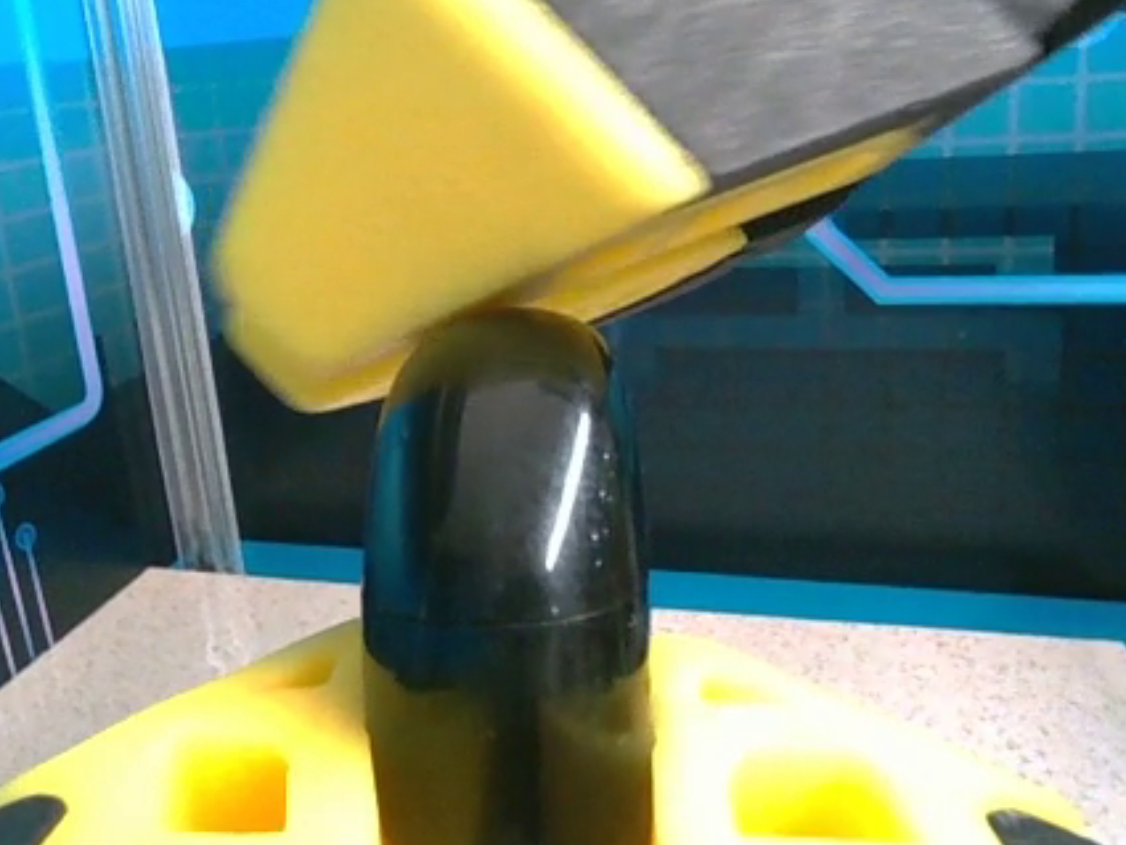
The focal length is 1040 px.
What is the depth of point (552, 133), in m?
0.07
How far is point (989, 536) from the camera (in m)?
0.70
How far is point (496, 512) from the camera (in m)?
0.07
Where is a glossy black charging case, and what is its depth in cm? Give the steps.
Pixel: (504, 557)
Opposite edges: (361, 617), (647, 611)
Apparent size = √((647 − 361)² + (617 − 611)²) = 286 px
Actual size ≈ 2.0 cm
Distance = focal length × actual size ÷ apparent size = 1040 × 2.0 ÷ 286 = 7.3 cm
